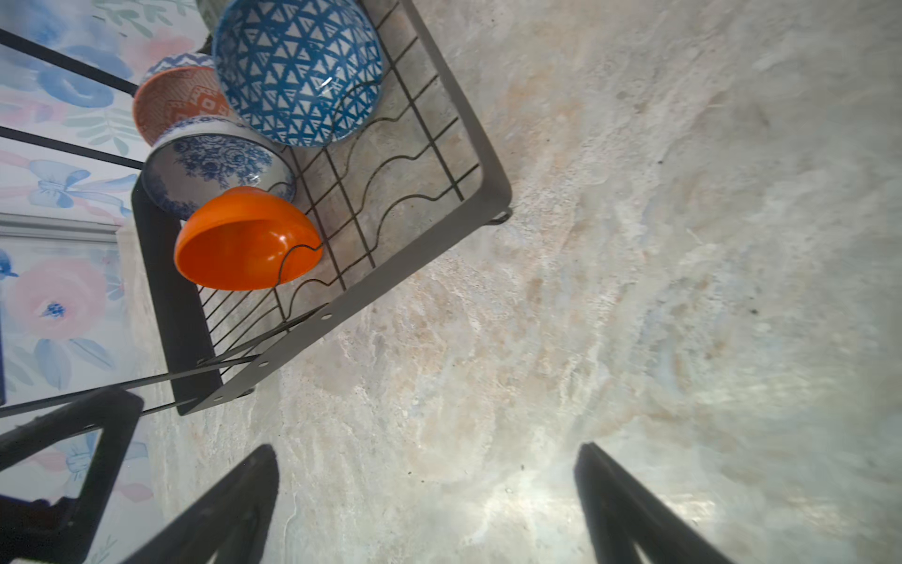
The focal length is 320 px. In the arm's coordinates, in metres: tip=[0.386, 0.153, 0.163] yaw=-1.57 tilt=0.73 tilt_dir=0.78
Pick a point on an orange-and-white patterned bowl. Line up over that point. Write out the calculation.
Orange-and-white patterned bowl: at (180, 92)
Where the gripper would land: (535, 365)
Offset right in the image ≈ -0.262 m
Offset up in the image ≈ 0.205 m
Image right, in the arm's axes = (cos(yaw), sin(yaw)) = (cos(-1.57), sin(-1.57)) = (0.001, -1.000)
Image up, in the arm's axes = (-sin(yaw), cos(yaw)) = (1.000, 0.001)
Move = offset right × image right + offset up × image up = -0.262 × (0.001, -1.000) + 0.205 × (1.000, 0.001) = (0.205, 0.262) m
New position = tip + move = (0.386, 0.153) + (0.205, 0.262) = (0.591, 0.415) m
Length of the move = √(0.205² + 0.262²) = 0.333 m
Lined up to begin with (within 0.02 m)? 0.333 ≥ 0.02, so no
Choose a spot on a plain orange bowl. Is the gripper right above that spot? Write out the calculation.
Plain orange bowl: at (236, 239)
Where the gripper would land: (535, 365)
Offset right in the image ≈ -0.245 m
Offset up in the image ≈ 0.092 m
Image right, in the arm's axes = (cos(yaw), sin(yaw)) = (cos(-1.57), sin(-1.57)) = (0.001, -1.000)
Image up, in the arm's axes = (-sin(yaw), cos(yaw)) = (1.000, 0.001)
Move = offset right × image right + offset up × image up = -0.245 × (0.001, -1.000) + 0.092 × (1.000, 0.001) = (0.092, 0.245) m
New position = tip + move = (0.386, 0.153) + (0.092, 0.245) = (0.478, 0.398) m
Length of the move = √(0.092² + 0.245²) = 0.262 m
Lined up (within 0.02 m)? 0.262 ≥ 0.02, so no
